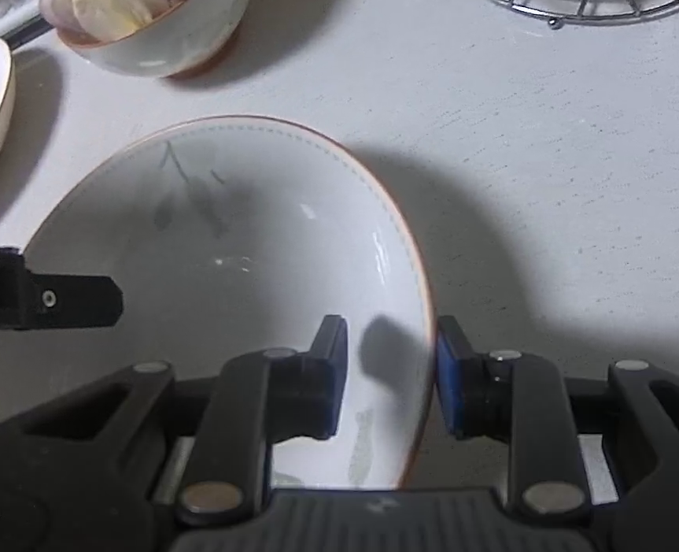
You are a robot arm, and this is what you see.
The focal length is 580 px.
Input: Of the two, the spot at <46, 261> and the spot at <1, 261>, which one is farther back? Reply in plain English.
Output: I think the spot at <46, 261>.
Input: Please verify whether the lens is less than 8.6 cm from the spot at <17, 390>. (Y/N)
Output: N
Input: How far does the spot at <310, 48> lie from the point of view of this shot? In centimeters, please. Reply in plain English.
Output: It's about 29.0 cm away.
